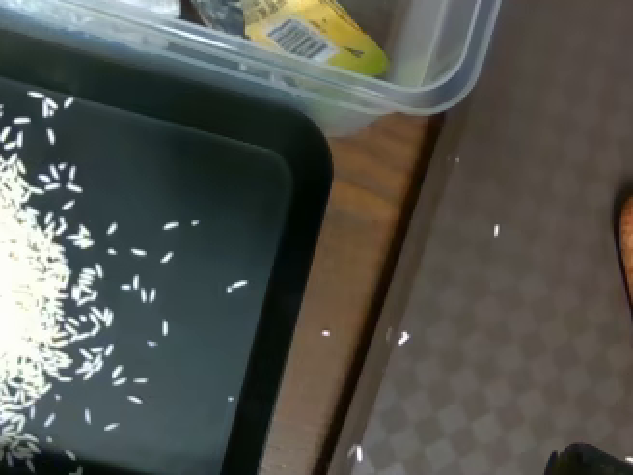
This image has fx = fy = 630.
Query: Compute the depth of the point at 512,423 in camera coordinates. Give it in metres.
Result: approx. 0.306 metres
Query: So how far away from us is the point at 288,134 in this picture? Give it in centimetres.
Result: approx. 27.0 centimetres
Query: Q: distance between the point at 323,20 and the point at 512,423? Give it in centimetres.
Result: approx. 20.7 centimetres
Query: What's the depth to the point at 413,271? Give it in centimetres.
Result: approx. 30.0 centimetres
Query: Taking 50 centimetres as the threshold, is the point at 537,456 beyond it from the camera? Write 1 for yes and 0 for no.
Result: 0
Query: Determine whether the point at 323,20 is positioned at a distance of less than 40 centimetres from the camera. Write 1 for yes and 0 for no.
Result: 1
